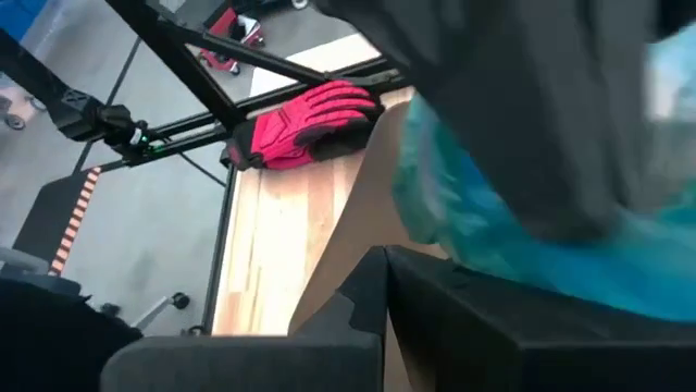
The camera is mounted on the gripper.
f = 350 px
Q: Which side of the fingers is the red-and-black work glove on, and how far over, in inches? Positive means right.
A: -2.2
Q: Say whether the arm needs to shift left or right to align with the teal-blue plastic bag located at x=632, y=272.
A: right
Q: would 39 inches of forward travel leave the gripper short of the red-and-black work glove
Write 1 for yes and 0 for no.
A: 0
